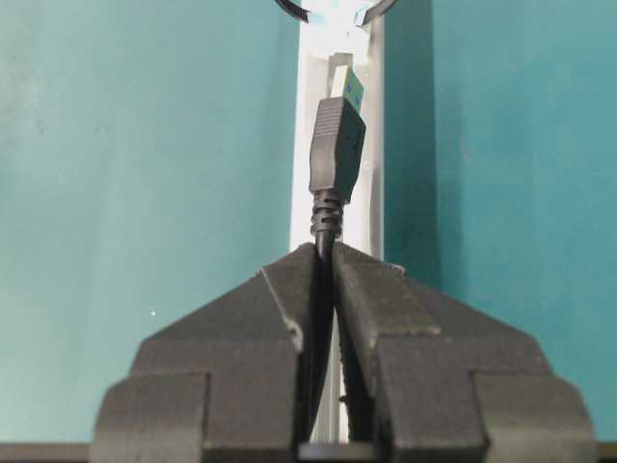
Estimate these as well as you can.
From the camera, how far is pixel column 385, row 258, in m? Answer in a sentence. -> Pixel column 385, row 258 appears at a camera distance of 0.218 meters.
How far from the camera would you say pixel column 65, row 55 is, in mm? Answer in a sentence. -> The estimated depth of pixel column 65, row 55 from the camera is 254 millimeters.
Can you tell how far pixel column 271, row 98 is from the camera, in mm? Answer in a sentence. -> Seen from the camera, pixel column 271, row 98 lies at a depth of 240 millimeters.
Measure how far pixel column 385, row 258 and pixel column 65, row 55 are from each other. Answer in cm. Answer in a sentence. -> The direct distance between pixel column 385, row 258 and pixel column 65, row 55 works out to 15.3 centimeters.
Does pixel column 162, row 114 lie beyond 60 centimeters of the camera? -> No.
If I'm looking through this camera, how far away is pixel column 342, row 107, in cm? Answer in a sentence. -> From where the picture was taken, pixel column 342, row 107 is about 15.9 centimeters away.
